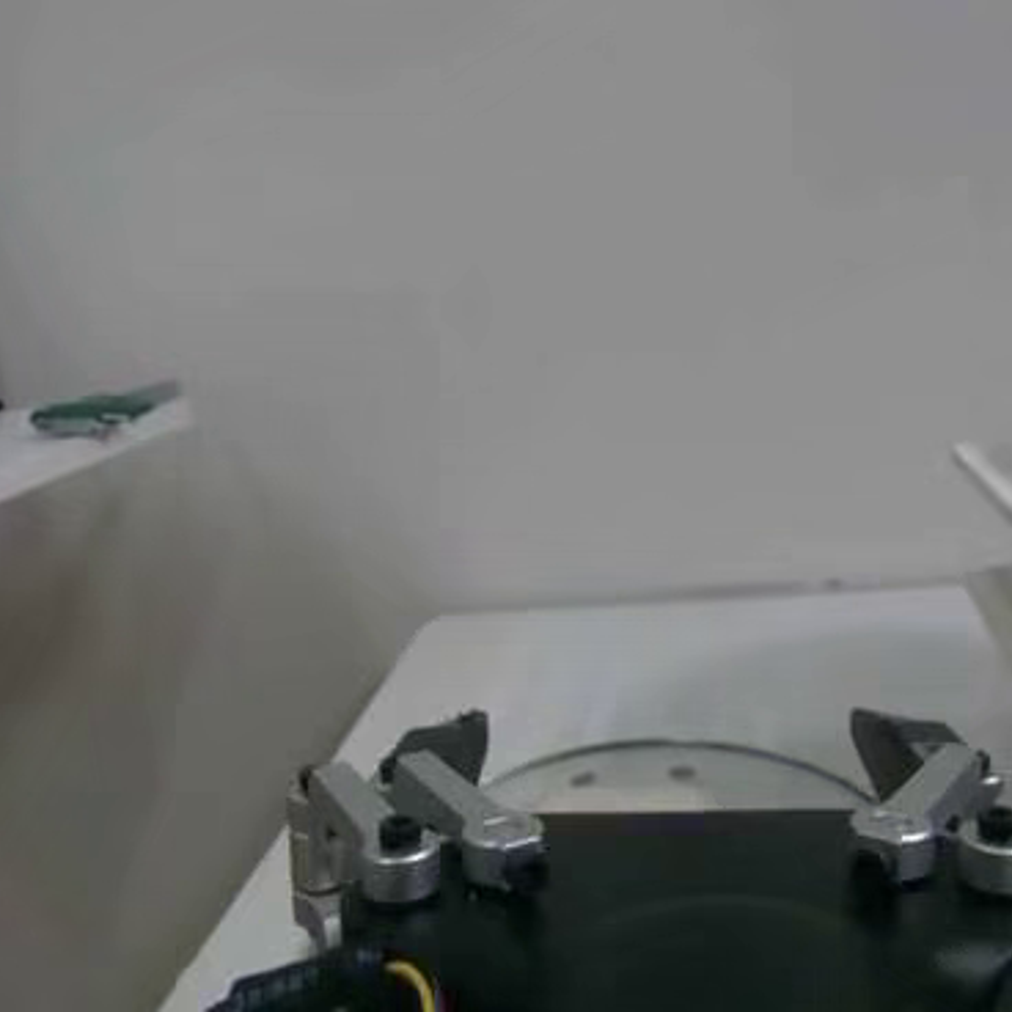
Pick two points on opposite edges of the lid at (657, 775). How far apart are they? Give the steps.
Real size ≈ 18.2 cm
Edge pixels: (501, 777), (831, 774)
Apparent size = √((831 − 501)² + (777 − 774)²) = 330 px
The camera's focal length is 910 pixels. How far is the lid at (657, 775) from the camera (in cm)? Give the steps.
Depth = focal length × real size ÷ apparent size = 910 × 18.2 ÷ 330 = 50.2 cm
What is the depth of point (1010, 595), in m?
0.365
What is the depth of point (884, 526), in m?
0.687
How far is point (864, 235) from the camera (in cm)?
62.3
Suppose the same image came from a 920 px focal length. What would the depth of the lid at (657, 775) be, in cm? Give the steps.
Depth = focal length × real size ÷ apparent size = 920 × 18.2 ÷ 330 = 50.7 cm
